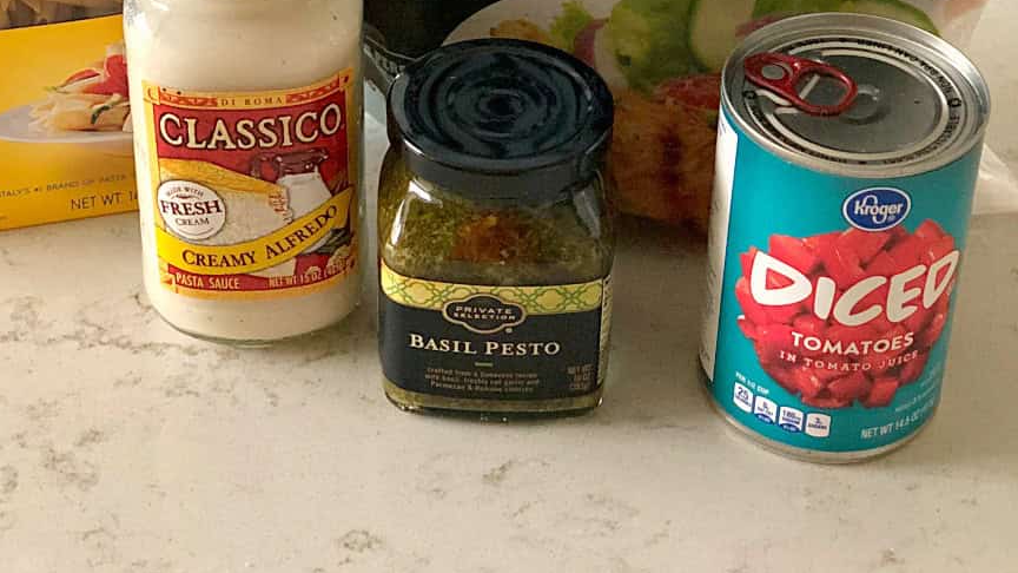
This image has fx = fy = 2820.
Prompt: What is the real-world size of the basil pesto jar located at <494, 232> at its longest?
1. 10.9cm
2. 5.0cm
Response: 1. 10.9cm

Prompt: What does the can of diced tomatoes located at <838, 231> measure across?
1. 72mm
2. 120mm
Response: 1. 72mm

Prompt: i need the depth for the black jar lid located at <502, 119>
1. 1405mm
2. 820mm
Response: 2. 820mm

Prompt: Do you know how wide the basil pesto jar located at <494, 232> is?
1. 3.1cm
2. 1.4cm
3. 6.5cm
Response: 3. 6.5cm

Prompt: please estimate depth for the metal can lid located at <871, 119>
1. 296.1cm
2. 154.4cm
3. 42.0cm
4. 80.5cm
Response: 4. 80.5cm

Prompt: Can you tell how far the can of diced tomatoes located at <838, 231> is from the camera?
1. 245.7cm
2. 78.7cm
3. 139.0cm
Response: 2. 78.7cm

